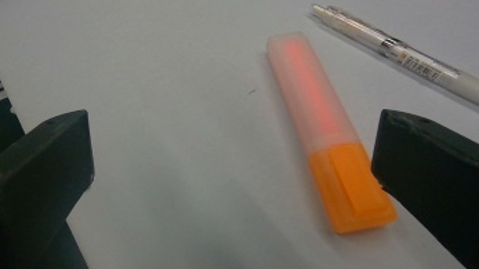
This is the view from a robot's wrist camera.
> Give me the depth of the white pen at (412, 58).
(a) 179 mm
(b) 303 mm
a
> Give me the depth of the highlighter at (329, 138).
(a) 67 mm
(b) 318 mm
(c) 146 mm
c
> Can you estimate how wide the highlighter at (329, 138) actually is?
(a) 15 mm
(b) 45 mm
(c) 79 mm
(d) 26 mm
d
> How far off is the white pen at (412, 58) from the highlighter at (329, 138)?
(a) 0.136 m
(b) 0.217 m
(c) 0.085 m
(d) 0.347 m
c
